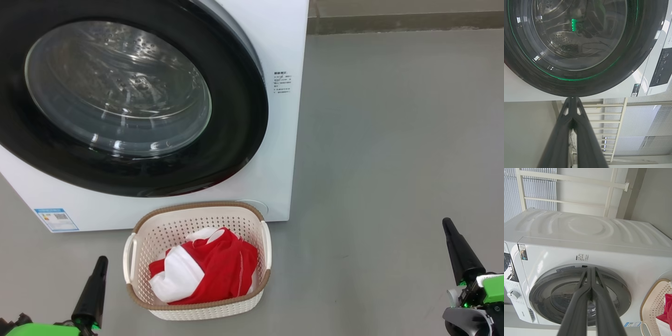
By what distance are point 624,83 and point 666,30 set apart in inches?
7.97

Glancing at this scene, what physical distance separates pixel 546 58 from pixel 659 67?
0.390 m

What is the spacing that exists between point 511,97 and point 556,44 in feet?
0.998

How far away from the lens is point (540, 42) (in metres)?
0.348

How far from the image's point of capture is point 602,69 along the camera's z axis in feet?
1.211

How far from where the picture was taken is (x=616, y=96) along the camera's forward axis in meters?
0.473

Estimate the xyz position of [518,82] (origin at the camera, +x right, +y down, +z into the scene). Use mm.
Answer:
(-265, -5, 401)

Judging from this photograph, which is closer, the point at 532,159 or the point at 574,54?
the point at 574,54

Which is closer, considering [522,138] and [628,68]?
[628,68]

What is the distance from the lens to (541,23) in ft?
1.086

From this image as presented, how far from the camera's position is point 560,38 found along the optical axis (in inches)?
14.25

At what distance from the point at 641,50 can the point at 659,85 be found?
0.219 meters

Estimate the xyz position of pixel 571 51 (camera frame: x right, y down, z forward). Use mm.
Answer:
(-56, -111, 377)

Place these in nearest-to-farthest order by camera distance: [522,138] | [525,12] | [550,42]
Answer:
[525,12], [550,42], [522,138]

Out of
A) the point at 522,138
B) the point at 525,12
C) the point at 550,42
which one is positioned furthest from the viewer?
the point at 522,138

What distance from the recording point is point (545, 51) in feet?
1.187

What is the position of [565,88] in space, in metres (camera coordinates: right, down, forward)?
(-0.076, 0.018, 0.384)

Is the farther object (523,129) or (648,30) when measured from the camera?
(523,129)

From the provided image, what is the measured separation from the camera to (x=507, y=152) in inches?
23.41

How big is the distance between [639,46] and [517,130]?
0.823 metres

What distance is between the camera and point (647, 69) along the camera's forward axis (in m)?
0.414

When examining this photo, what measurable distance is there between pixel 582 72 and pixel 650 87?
10.85 inches

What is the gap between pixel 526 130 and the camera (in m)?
0.823
